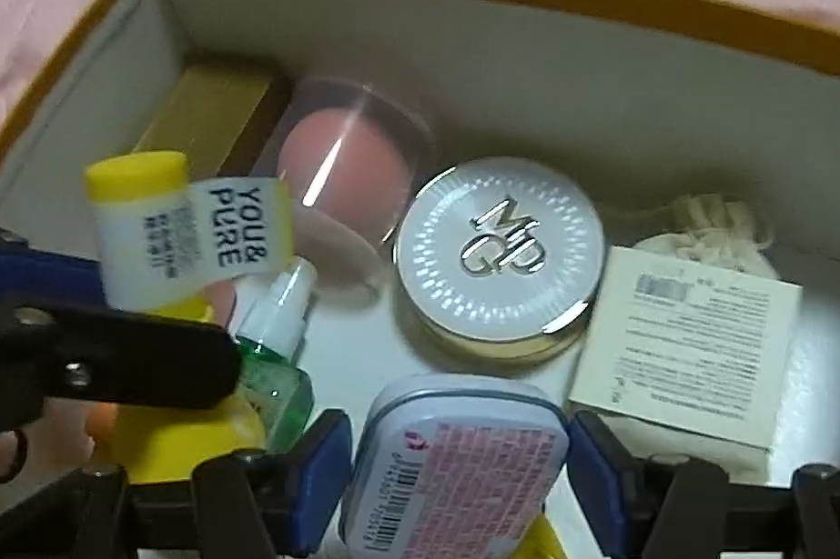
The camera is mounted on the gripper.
**After releasing the small green bottle at column 278, row 389, which way in the camera image should the wrist move to get to the round silver compact, left or right?**
right

**With pixel columns counted from the left edge, is the centre column minus the small green bottle at column 278, row 389's column positive or negative?**
positive

